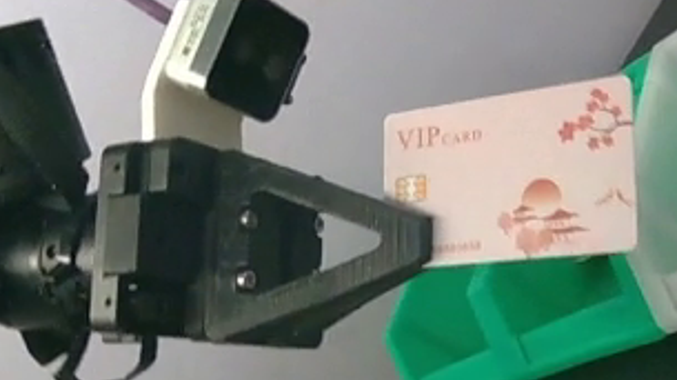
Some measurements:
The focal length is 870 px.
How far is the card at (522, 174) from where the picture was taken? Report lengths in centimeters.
27.1 centimeters.

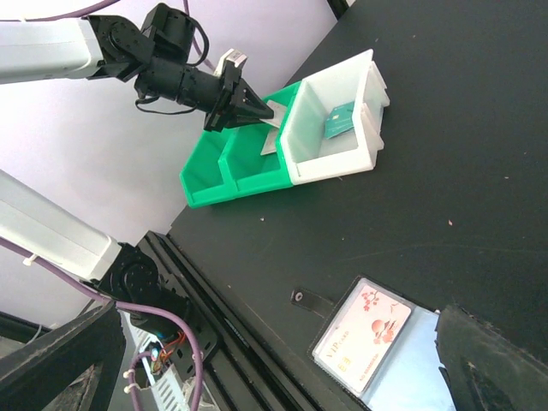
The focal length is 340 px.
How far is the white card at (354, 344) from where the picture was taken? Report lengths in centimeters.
31.1 centimeters.

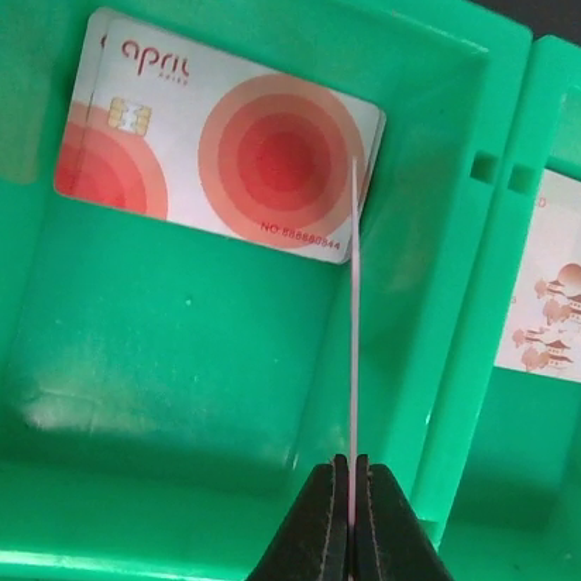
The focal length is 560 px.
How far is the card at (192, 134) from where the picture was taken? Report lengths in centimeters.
16.2 centimeters.

